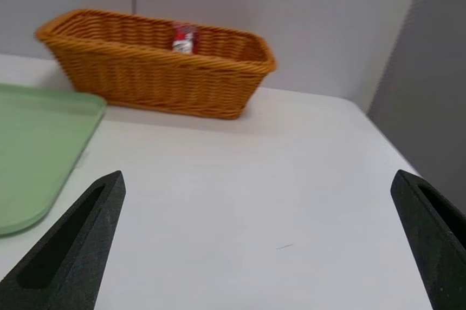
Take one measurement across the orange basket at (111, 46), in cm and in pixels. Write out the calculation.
Physical span ~ 25.3 cm
Edge pixels: (49, 49), (261, 79)
Span in the image = sqrt((261 - 49)**2 + (79 - 49)**2) = 214 px
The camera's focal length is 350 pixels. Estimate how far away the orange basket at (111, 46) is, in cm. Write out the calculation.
Depth = focal length * physical span / span in the image = 350 * 25.3 / 214 = 41.4 cm
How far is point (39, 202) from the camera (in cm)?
29.8
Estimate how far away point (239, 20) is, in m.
0.57
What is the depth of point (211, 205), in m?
0.33
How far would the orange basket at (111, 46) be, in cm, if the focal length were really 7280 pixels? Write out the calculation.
Depth = focal length * physical span / span in the image = 7280 * 25.3 / 214 = 860.7 cm
